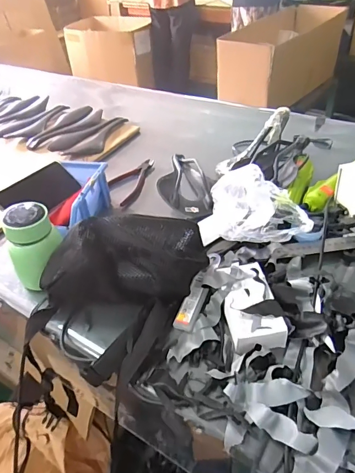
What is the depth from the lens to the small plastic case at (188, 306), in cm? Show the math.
Opposite edges: (201, 286), (180, 330)
Physical span across the line of sight ≈ 6.4 cm
Span in the image = √((201 - 180)² + (330 - 286)²) = 49 px
Focal length ≈ 380 px
Depth = focal length × physical span / span in the image = 380 × 6.4 / 49 = 49.6 cm
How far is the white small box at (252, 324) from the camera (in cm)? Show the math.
Opposite edges: (240, 265), (265, 349)
Physical span across the line of sight ≈ 11.4 cm
Span in the image = √((265 - 240)² + (349 - 265)²) = 88 px
Depth = focal length × physical span / span in the image = 380 × 11.4 / 88 = 49.2 cm
